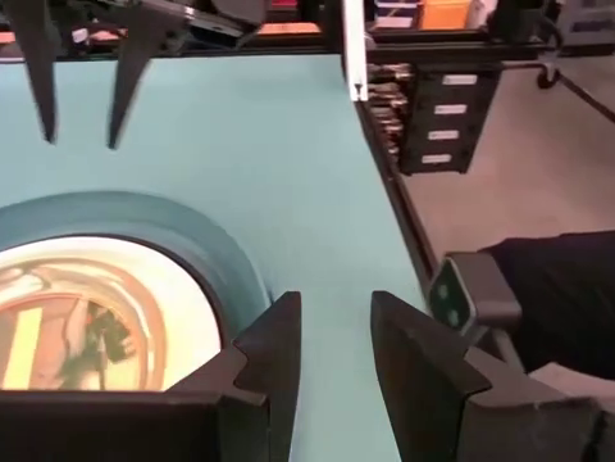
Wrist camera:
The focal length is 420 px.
Looking at the spot at pixel (525, 60) and the spot at pixel (569, 64), the one further back is the spot at pixel (569, 64).
The spot at pixel (218, 259) lies at a distance from the spot at pixel (525, 60) of about fifty-five centimetres.
Measured point to point, the spot at pixel (241, 232) and the spot at pixel (341, 343) are twelve centimetres apart.
Looking at the spot at pixel (241, 232) and the spot at pixel (614, 204), the camera sits closer to the spot at pixel (241, 232).
Of the spot at pixel (218, 259) and the spot at pixel (598, 71), nearest the camera position is the spot at pixel (218, 259).
Measured from the camera, the spot at pixel (341, 343) is twenty-six centimetres away.
Measured point to point, the spot at pixel (598, 71) and the spot at pixel (569, 64) are sixteen centimetres apart.
